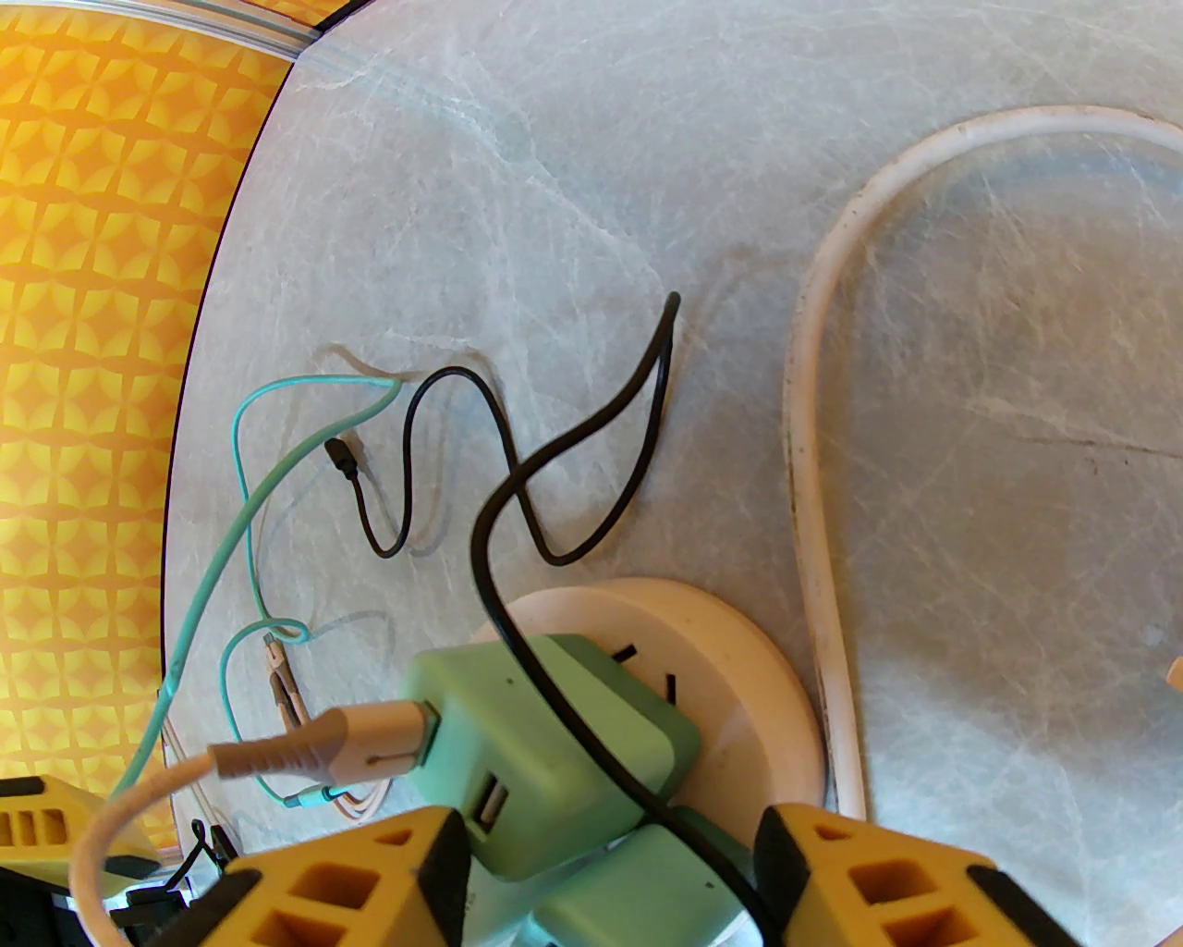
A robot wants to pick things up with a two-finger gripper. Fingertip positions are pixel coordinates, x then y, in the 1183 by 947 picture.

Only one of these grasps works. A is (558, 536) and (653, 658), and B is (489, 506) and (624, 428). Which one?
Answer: B

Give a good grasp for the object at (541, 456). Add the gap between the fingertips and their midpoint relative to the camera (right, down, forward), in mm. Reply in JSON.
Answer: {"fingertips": [[521, 426], [598, 496]], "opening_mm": 36, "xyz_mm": [-11, -14, 174]}

